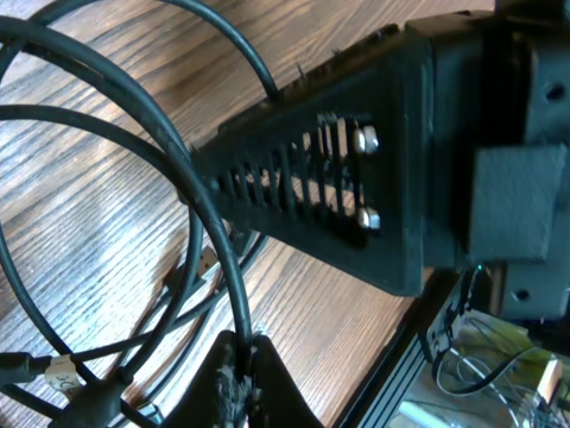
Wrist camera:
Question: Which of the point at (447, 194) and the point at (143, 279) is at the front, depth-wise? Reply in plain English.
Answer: It's the point at (447, 194).

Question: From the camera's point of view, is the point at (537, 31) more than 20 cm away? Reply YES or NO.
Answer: NO

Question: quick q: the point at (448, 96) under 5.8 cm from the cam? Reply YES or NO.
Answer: NO

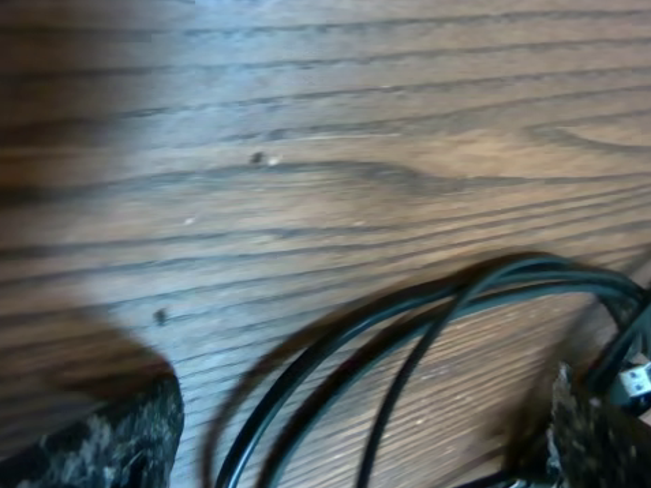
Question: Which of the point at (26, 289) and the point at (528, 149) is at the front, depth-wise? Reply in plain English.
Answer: It's the point at (26, 289).

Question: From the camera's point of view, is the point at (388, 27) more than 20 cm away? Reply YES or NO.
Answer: NO

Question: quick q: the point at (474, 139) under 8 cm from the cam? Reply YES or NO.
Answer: NO

